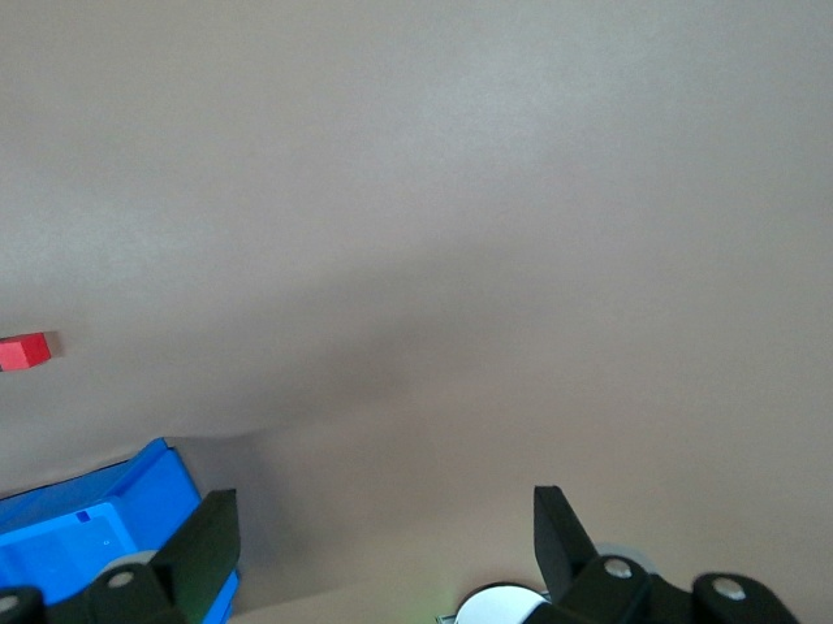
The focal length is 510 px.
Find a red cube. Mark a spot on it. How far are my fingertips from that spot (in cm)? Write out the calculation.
Where the fingertips would meet: pixel (386, 497), depth ≈ 16.4 cm
Red cube: pixel (24, 350), depth ≈ 59.0 cm
Forward = object depth - fingertip depth = 59.0 - 16.4 = 42.6 cm
Right of the fingertips ≈ -45.7 cm
Down from the fingertips ≈ -1.7 cm
Total distance = sqrt(forward^2 + right^2 + down^2) = sqrt(42.6^2 + (-45.7)^2 + (-1.7)^2) = 62.5 cm
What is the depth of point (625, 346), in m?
0.60
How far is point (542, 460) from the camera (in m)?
0.64
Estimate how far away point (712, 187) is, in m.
0.55
